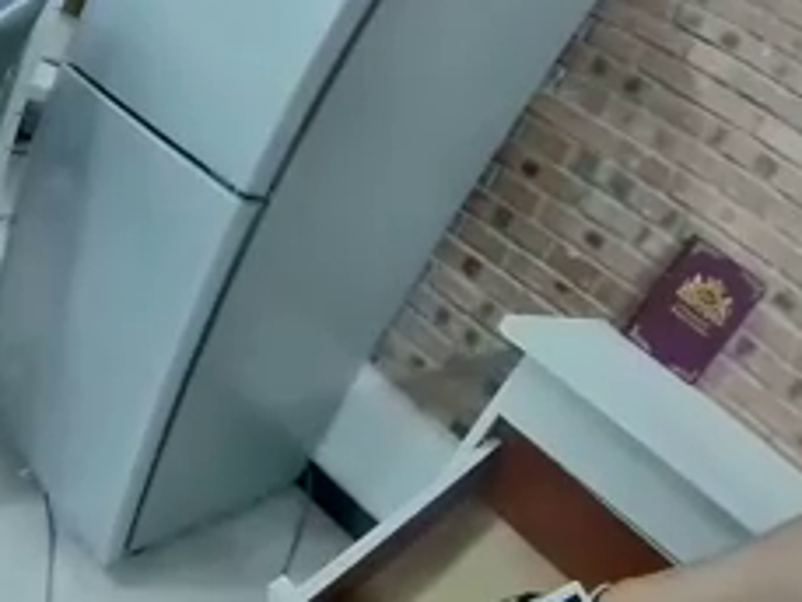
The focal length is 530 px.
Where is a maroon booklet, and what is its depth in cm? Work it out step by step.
Position in the image: (702, 302)
Edge pixels: (656, 280), (729, 335)
Size in pixels = √((729 - 656)² + (335 - 280)²) = 91 px
Real size ≈ 15.8 cm
Distance from the camera = focal length × real size / size in pixels = 530 × 15.8 / 91 = 92.0 cm
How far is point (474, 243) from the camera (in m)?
1.053
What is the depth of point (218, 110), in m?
0.523
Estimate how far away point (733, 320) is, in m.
0.836
